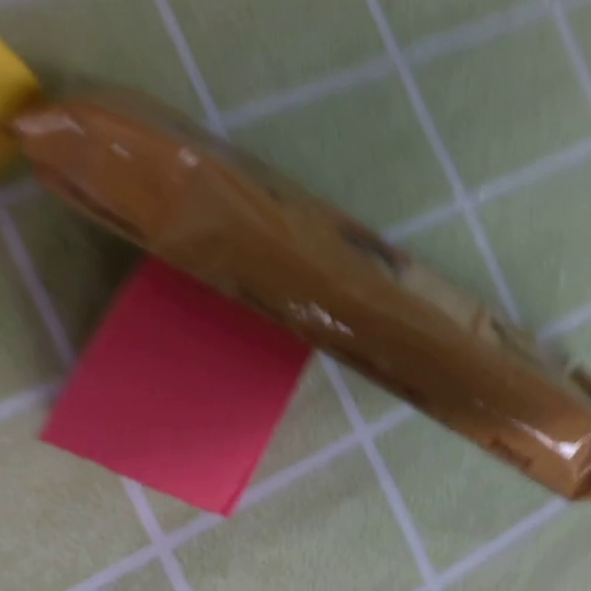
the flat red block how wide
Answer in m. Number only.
0.034
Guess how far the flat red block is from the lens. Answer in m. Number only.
0.138
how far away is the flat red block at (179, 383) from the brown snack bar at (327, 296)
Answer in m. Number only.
0.029
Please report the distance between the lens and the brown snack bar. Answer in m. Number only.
0.136
